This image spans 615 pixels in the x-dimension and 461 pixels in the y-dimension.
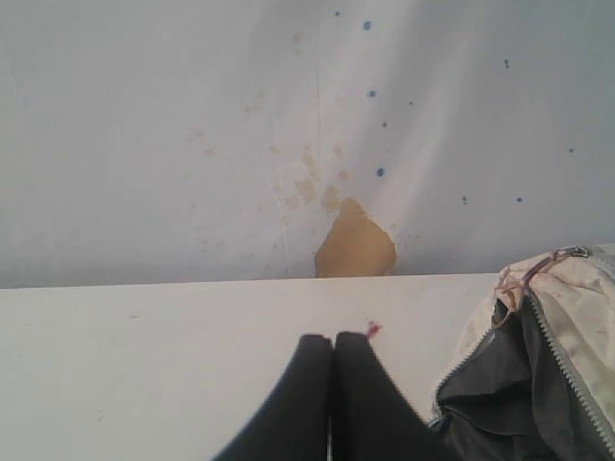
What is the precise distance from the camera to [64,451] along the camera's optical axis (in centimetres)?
48.5

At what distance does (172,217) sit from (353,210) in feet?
0.859

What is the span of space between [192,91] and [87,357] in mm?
356

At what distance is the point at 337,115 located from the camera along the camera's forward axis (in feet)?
2.457

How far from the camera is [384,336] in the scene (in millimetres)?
629

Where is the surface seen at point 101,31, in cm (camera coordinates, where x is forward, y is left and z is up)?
(73.3, 26.4, 25.6)

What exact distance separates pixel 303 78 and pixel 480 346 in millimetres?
429

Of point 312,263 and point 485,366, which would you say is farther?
point 312,263

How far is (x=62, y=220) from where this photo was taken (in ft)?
2.749

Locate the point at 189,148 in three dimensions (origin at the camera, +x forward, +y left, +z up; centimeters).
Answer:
(78.2, 16.2, 11.3)

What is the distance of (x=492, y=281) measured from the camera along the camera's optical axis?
2.487 feet

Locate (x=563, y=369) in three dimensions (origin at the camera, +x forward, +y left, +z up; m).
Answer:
(0.380, -0.173, -0.094)

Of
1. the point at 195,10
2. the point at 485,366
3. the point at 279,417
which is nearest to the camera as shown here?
the point at 279,417

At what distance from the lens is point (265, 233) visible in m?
0.820

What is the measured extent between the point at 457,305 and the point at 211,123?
0.401m

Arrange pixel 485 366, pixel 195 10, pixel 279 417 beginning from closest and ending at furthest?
1. pixel 279 417
2. pixel 485 366
3. pixel 195 10

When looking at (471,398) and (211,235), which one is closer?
(471,398)

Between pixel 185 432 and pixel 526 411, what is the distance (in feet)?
0.919

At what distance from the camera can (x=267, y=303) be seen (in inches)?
28.78

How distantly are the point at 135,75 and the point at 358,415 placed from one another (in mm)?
744

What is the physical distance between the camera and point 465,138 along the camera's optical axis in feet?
2.440

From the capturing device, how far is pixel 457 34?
699 millimetres

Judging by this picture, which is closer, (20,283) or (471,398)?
(471,398)
